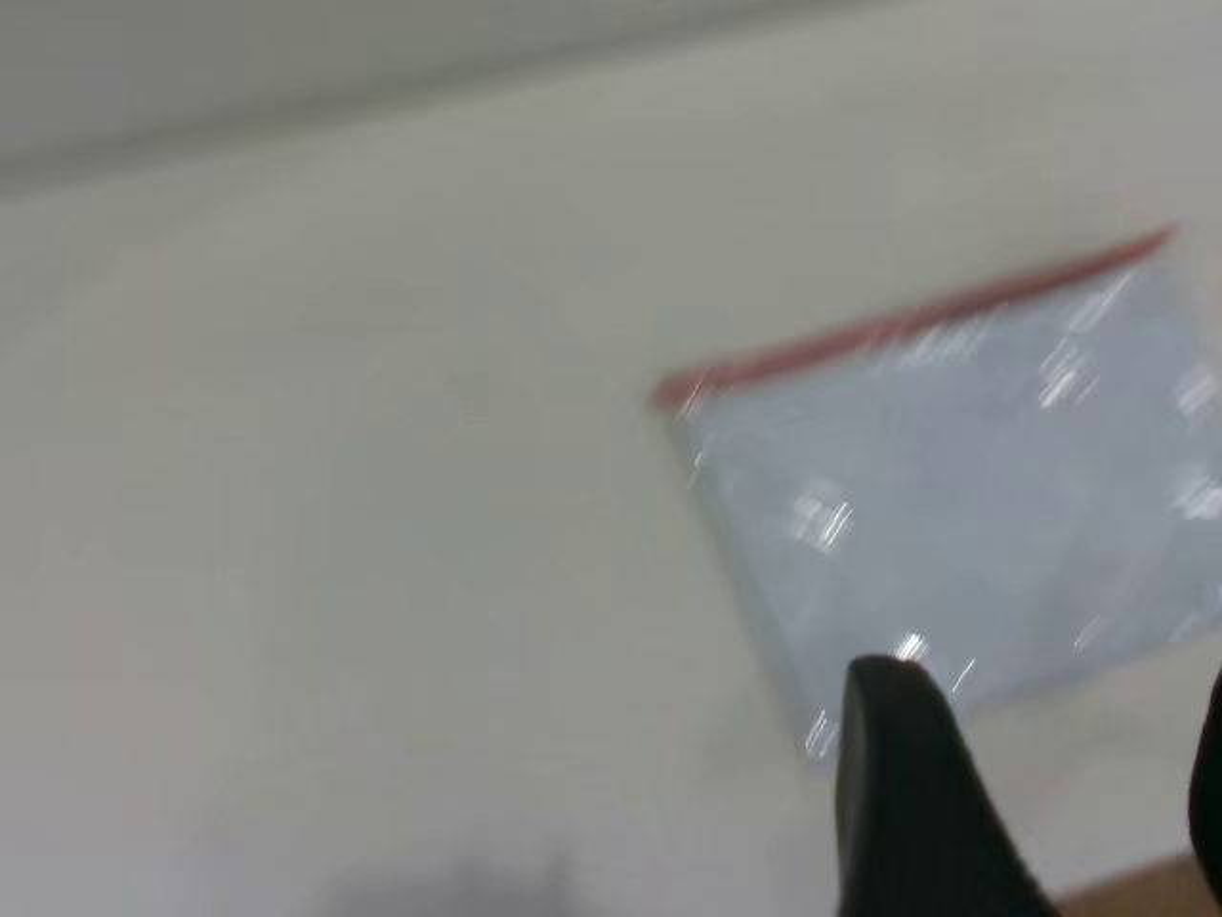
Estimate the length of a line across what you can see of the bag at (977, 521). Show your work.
Physical size ~ 19.5 cm
Edge pixels: (911, 309), (1030, 688)
Apparent size = sqrt((1030 - 911)**2 + (688 - 309)**2) = 397 px
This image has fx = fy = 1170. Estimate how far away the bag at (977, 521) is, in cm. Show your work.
Depth = focal length * physical size / apparent size = 1170 * 19.5 / 397 = 57.5 cm
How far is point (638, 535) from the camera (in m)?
0.548
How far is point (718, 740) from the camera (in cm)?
52.2
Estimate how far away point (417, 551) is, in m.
0.536
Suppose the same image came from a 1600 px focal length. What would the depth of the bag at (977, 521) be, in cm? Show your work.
Depth = focal length * physical size / apparent size = 1600 * 19.5 / 397 = 78.6 cm
